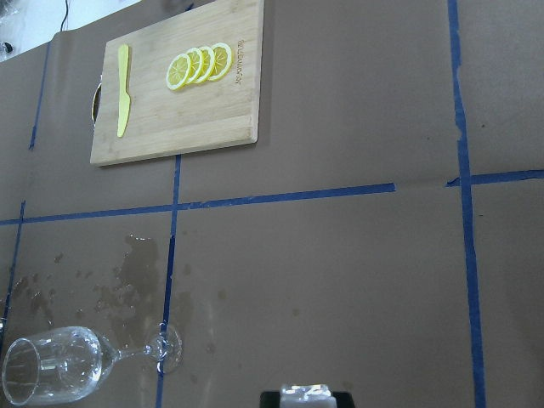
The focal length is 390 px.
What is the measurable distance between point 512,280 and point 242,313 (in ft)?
1.002

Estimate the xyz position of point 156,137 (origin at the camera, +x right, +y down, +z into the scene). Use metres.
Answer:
(-0.183, -0.103, 0.619)

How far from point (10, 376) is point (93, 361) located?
7.7 cm

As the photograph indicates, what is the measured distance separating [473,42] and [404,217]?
20.9cm

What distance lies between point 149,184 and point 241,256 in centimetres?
21.5

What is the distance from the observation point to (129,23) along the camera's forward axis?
0.735m

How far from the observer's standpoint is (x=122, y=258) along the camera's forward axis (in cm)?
62.4

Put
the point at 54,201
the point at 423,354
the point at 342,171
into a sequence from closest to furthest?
the point at 423,354 → the point at 342,171 → the point at 54,201

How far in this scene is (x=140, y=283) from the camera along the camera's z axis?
0.596m

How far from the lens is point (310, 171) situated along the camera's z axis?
1.641 feet

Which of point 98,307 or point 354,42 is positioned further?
point 98,307

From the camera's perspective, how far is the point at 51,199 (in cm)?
74.5

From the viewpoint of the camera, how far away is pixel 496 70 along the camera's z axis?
419mm

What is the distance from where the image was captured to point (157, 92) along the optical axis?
0.638 meters

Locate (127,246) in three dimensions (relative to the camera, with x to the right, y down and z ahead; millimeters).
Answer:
(-232, 70, 625)

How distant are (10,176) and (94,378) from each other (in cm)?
60.5

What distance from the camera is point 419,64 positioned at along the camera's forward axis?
18.15 inches

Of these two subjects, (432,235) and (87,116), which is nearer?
(432,235)

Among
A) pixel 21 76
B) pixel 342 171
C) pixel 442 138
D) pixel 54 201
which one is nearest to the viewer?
pixel 442 138

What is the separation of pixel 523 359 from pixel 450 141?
22.4 cm

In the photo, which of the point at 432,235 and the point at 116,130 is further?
the point at 116,130

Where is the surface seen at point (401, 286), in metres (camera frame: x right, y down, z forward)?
(0.138, 0.089, 0.422)

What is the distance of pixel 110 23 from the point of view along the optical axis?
2.526 ft
